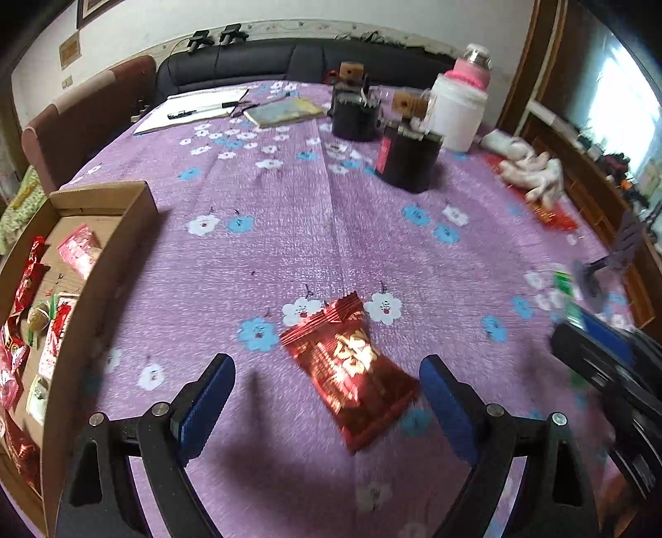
Compute the depth of the point at (526,203) in camera coordinates. Measure in cm. Digits only.
=> 25
Compute the depth of the point at (351,224) in camera coordinates. Measure in cm. Digits only.
=> 19
Compute the depth of the point at (388,178) in camera coordinates. Measure in cm. Digits only.
=> 22
